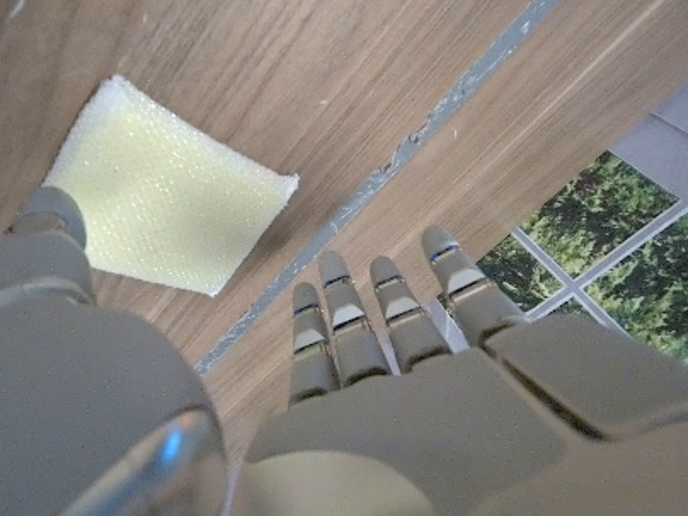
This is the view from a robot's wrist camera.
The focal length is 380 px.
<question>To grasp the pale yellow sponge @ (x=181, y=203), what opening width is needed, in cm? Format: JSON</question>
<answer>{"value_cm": 10.5}</answer>
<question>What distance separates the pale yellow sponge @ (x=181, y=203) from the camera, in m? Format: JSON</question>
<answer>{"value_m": 0.182}</answer>
